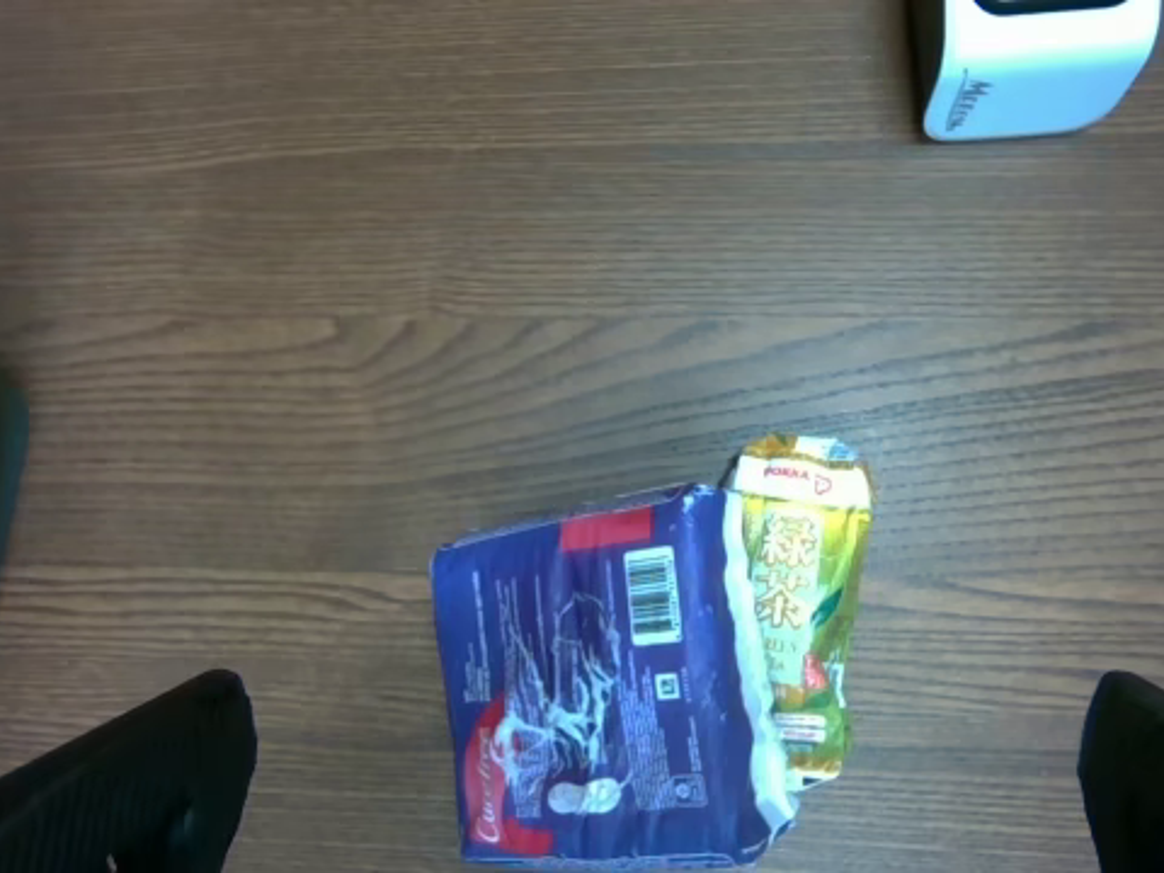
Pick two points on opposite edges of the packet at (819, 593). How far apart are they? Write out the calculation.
Physical size: about 12.8 cm
Opposite edges: (789, 436), (850, 746)
Size in the image = sqrt((850 - 789)^2 + (746 - 436)^2) = 316 px
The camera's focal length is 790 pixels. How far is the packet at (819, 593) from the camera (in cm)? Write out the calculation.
Depth = focal length * physical size / size in the image = 790 * 12.8 / 316 = 32.0 cm
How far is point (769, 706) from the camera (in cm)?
29.0
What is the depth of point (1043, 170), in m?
0.381
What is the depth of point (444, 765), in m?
0.353
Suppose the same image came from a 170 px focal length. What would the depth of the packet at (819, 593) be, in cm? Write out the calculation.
Depth = focal length * physical size / size in the image = 170 * 12.8 / 316 = 6.9 cm
